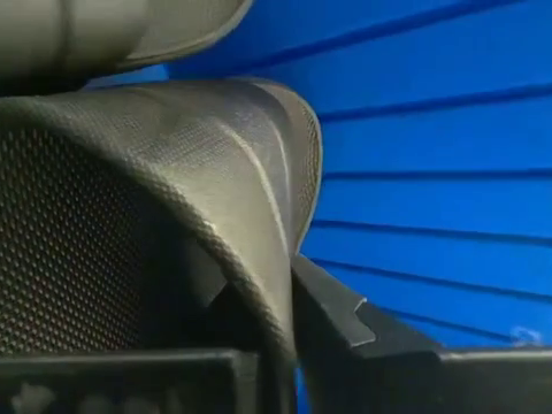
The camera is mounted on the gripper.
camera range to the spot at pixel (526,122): 5.3 in
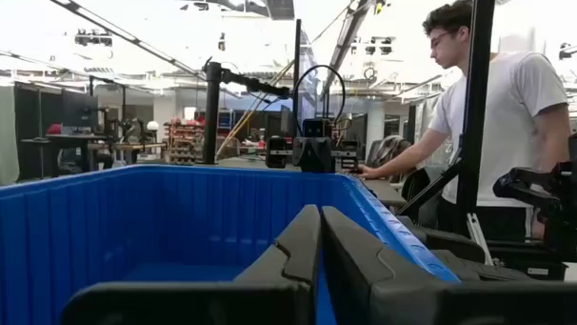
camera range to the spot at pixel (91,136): 148.7 in
